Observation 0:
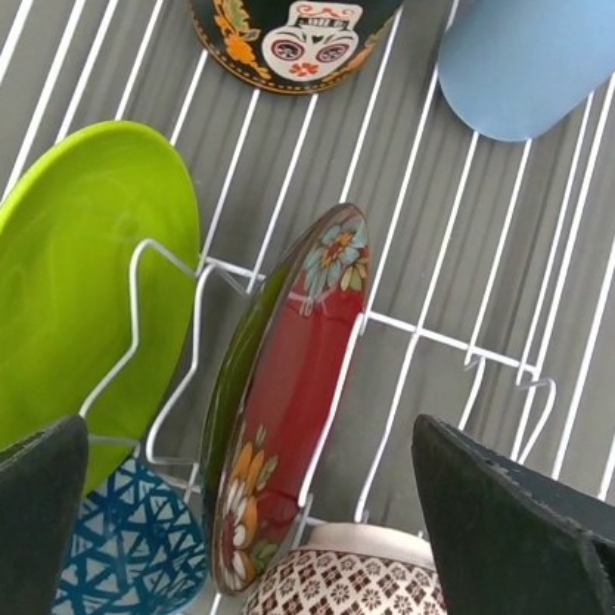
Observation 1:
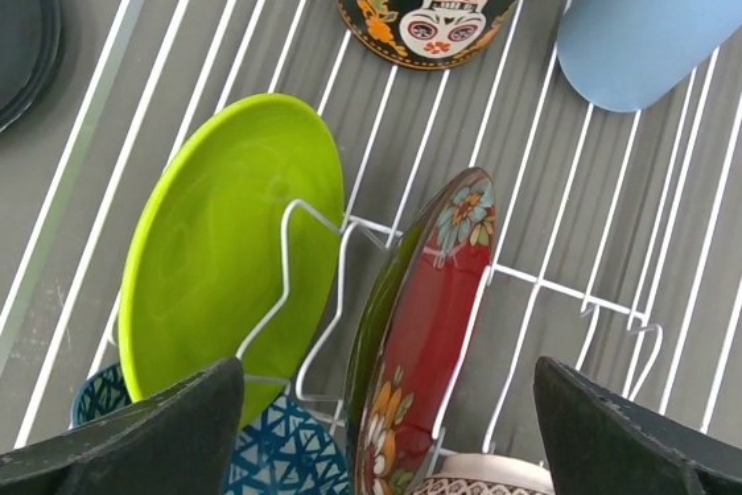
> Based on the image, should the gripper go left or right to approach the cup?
Right.
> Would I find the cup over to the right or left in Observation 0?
Right.
